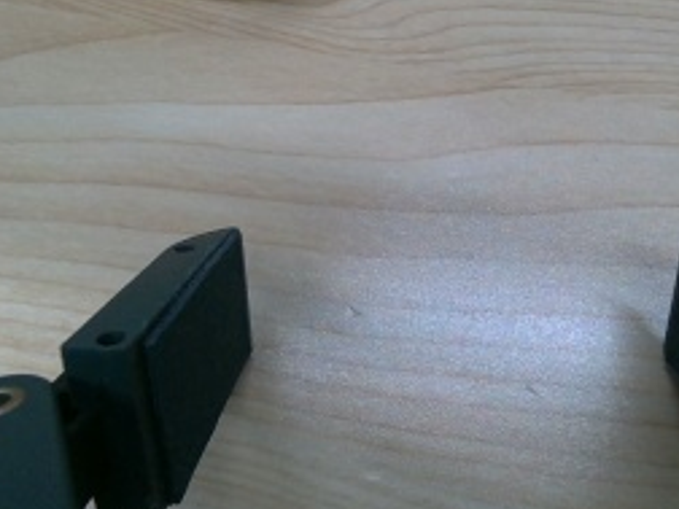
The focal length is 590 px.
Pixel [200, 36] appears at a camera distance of 14.3 cm.
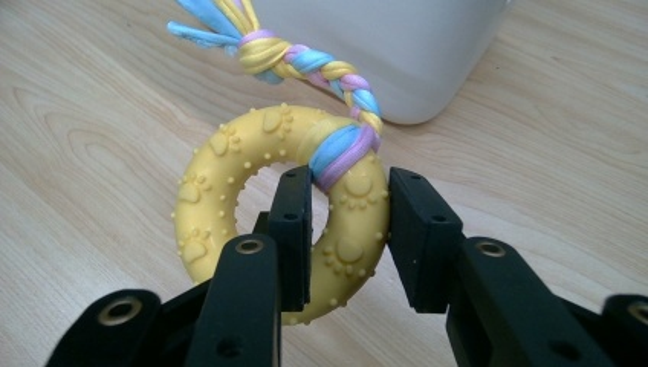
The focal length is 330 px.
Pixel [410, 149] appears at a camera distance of 24.3 cm.
